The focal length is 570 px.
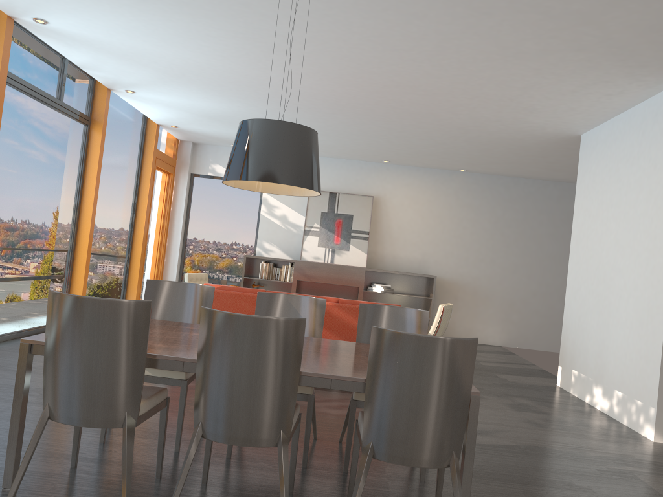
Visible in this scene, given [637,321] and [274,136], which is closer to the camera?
[274,136]

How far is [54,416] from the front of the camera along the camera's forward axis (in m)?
2.56

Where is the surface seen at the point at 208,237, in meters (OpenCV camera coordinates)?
(-2.34, -0.11, 10.88)

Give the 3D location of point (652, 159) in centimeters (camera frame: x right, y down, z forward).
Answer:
(303, -79, 541)

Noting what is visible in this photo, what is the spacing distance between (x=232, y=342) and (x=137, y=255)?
294 inches

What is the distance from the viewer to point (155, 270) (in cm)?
1047

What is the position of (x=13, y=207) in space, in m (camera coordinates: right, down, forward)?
(-3.34, -0.38, 6.04)

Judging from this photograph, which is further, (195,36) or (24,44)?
(24,44)

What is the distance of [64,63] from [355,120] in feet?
11.8

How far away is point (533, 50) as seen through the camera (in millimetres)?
4750

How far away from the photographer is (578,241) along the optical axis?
22.8 feet

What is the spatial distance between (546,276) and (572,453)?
22.3 ft

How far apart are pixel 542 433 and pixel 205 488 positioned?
301 cm

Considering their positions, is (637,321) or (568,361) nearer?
(637,321)

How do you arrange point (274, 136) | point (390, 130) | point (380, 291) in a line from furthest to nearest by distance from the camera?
point (380, 291) → point (390, 130) → point (274, 136)

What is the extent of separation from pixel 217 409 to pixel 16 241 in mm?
4707

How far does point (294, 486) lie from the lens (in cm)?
309

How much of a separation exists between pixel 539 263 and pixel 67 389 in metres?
9.55

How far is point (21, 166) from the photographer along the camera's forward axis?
240 inches

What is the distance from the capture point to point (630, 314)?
18.1 feet

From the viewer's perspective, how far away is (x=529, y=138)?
7.71m

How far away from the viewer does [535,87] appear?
5.64 meters

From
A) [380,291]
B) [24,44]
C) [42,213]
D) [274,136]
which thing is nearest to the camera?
[274,136]
